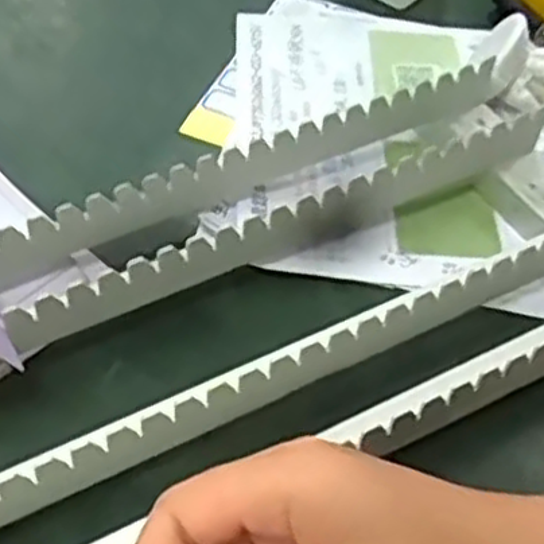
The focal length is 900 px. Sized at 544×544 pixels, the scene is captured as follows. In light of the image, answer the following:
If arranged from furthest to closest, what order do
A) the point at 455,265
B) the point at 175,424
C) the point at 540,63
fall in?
the point at 540,63 > the point at 455,265 > the point at 175,424

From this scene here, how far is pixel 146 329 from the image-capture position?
15.93 inches

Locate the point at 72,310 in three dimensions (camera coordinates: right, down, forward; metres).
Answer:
(-0.082, 0.016, 0.363)

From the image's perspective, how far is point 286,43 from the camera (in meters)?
0.542

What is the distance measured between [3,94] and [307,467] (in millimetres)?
324

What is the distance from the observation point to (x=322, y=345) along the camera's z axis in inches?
14.06

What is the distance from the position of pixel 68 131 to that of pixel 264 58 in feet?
0.413

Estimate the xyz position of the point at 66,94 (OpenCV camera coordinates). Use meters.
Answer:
(-0.114, -0.098, 0.499)

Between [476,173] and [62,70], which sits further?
[62,70]

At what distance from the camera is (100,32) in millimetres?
539

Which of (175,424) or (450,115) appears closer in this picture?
(175,424)

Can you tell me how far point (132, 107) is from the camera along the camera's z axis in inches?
19.66

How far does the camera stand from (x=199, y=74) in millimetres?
525

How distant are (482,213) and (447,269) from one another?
0.052 metres

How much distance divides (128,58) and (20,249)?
188mm

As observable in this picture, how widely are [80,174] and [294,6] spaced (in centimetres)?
19.5

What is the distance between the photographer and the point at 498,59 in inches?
19.37

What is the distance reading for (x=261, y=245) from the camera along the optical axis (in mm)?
403

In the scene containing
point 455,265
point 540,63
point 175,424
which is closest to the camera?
point 175,424

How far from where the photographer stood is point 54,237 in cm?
39.1

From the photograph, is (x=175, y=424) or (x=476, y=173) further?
(x=476, y=173)

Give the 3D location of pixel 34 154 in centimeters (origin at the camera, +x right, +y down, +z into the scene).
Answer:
(-12.5, -6.2, 47.0)

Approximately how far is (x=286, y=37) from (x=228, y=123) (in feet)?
0.267
